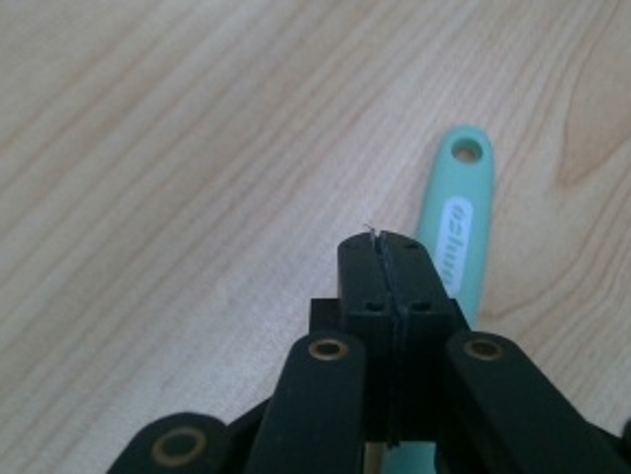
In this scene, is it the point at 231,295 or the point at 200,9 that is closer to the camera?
the point at 231,295

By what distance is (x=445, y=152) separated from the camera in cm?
12.1

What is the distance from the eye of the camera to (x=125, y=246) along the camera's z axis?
127 millimetres

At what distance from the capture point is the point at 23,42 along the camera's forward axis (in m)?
0.151

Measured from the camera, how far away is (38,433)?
0.113 metres

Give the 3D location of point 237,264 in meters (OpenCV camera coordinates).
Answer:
(-0.020, 0.007, 0.123)

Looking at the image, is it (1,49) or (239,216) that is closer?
(239,216)

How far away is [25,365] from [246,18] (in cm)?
11.5

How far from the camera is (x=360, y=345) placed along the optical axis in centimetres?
7.2

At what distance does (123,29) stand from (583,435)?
159mm

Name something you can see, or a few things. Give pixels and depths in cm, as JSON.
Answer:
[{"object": "wooden table", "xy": [84, 148], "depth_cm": 13.8}, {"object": "mint-green handle", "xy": [456, 218], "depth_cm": 11.3}]

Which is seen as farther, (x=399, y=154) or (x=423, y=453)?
(x=399, y=154)

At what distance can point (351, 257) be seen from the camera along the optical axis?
9.3cm

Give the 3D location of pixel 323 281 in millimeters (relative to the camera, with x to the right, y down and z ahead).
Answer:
(2, 11, 120)

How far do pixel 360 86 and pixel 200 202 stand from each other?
2.21 inches

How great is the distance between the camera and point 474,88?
13.4cm

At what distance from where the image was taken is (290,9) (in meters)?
0.148

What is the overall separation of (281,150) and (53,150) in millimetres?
66
